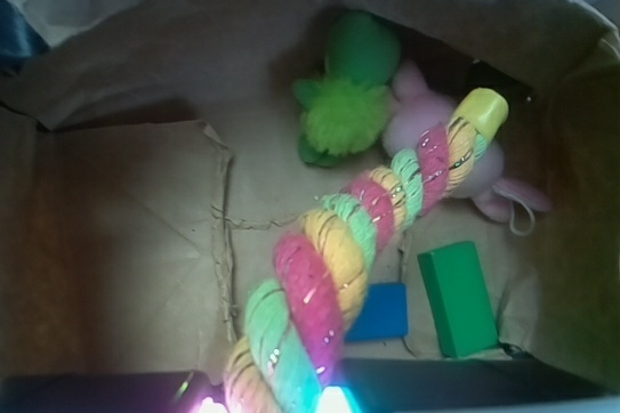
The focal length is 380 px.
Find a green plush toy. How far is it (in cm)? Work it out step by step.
Position in the image: (346, 104)
Endpoints: (303, 160), (389, 30)
Size in the image = √((389 - 303)² + (160 - 30)²) = 156 px
Real size ≈ 7.5 cm
Distance = focal length · real size / size in the image = 380 · 7.5 / 156 = 18.3 cm
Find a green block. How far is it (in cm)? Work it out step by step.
Position in the image: (452, 274)
Endpoints: (431, 307), (486, 293)
Size in the image = √((486 - 431)² + (307 - 293)²) = 57 px
Real size ≈ 3.2 cm
Distance = focal length · real size / size in the image = 380 · 3.2 / 57 = 21.3 cm
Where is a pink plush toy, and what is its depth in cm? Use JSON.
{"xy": [423, 108], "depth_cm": 17.8}
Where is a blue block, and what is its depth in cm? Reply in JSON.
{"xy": [384, 317], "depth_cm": 20.9}
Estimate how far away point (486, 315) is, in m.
0.21
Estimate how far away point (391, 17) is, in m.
0.16
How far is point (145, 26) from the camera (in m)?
0.15
